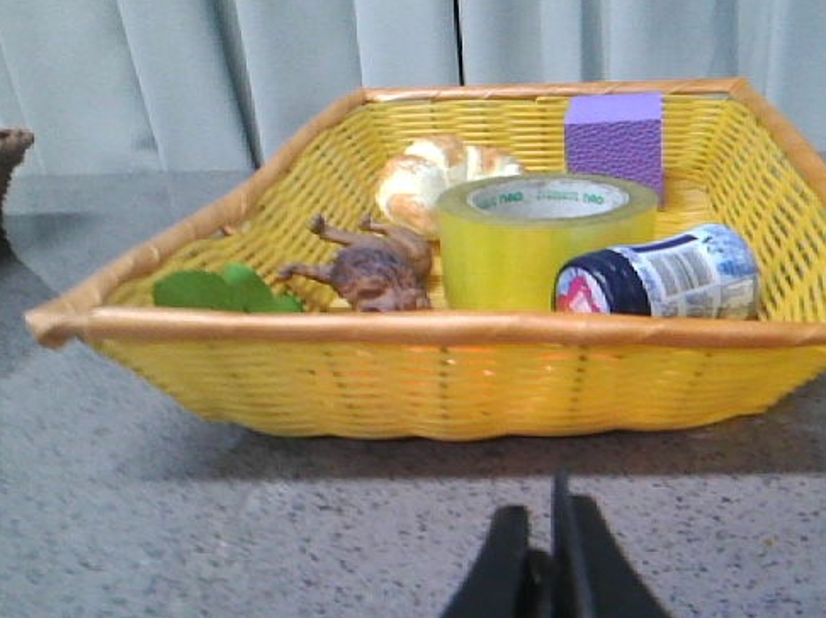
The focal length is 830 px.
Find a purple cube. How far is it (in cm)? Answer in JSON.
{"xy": [611, 128], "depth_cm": 51.0}
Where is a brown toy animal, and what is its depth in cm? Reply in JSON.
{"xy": [379, 270], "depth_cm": 39.1}
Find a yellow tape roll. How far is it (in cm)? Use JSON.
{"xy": [512, 228], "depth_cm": 37.4}
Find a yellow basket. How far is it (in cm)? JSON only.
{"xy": [437, 374], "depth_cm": 27.5}
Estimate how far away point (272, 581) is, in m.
0.253
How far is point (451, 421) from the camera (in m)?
0.293
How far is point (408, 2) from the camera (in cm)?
69.7
